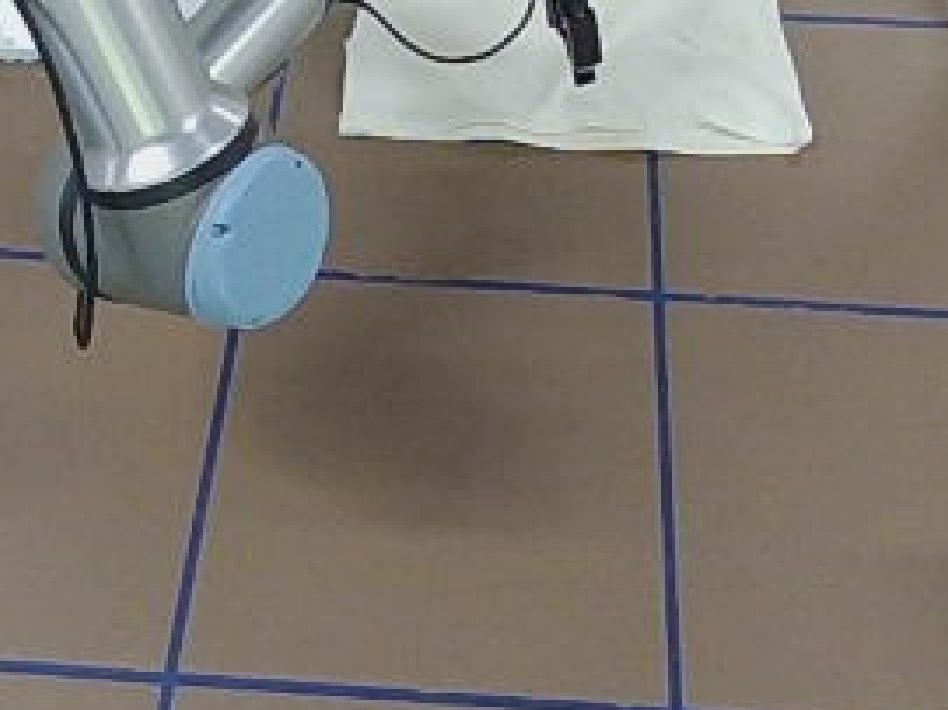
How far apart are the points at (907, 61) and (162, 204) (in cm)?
97.1
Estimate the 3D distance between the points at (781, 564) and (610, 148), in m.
0.475
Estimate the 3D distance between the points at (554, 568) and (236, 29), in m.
0.504
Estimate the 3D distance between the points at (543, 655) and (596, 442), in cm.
20.5
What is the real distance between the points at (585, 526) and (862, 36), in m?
0.698
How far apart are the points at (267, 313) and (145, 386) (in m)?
0.400
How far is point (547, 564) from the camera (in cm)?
107.7
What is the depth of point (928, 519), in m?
1.100
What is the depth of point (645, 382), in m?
1.183
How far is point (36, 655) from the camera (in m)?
1.030
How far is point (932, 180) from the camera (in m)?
1.319
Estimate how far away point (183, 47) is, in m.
0.754
